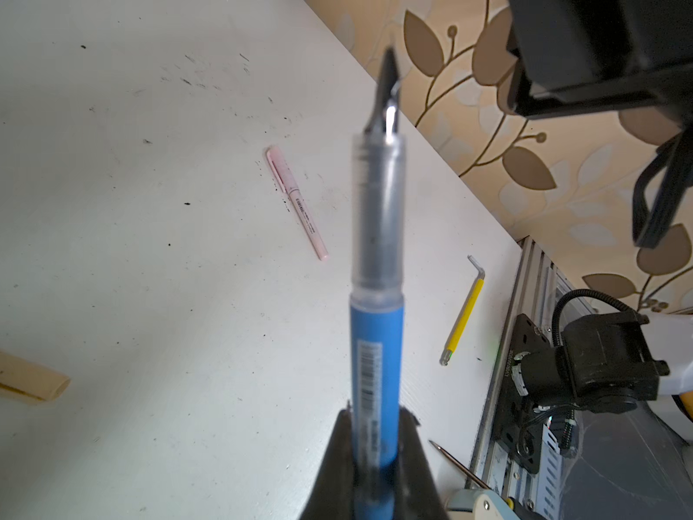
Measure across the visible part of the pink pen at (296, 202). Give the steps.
Real span ≈ 14.1 cm
Edge pixels: (269, 147), (325, 259)
Apparent span = √((325 - 269)² + (259 - 147)²) = 125 px
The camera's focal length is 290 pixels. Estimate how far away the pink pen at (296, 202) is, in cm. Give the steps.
Distance = focal length × real span / apparent span = 290 × 14.1 / 125 = 32.7 cm
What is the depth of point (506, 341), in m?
0.422
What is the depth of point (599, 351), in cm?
30.7
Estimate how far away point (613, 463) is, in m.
0.432
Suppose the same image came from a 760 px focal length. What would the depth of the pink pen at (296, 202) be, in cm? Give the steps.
Distance = focal length × real span / apparent span = 760 × 14.1 / 125 = 85.7 cm
